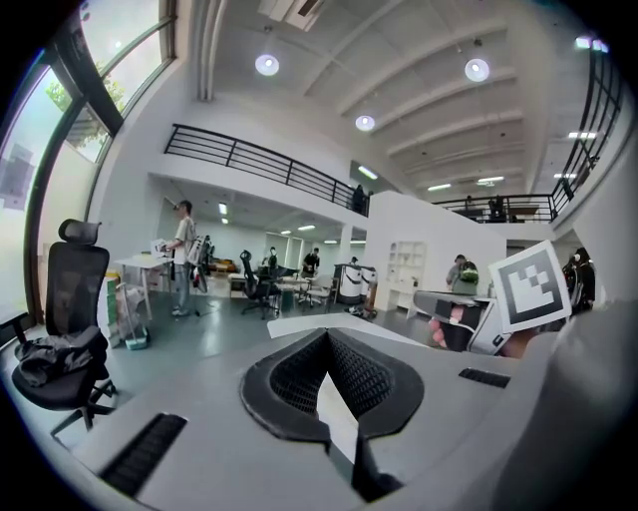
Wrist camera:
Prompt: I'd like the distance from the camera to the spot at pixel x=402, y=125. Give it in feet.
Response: 12.6 feet.

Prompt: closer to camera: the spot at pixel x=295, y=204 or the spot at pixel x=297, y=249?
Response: The spot at pixel x=295, y=204.

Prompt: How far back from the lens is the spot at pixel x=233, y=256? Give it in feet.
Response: 19.8 feet.

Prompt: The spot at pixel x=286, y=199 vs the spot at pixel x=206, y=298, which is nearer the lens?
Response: The spot at pixel x=206, y=298.

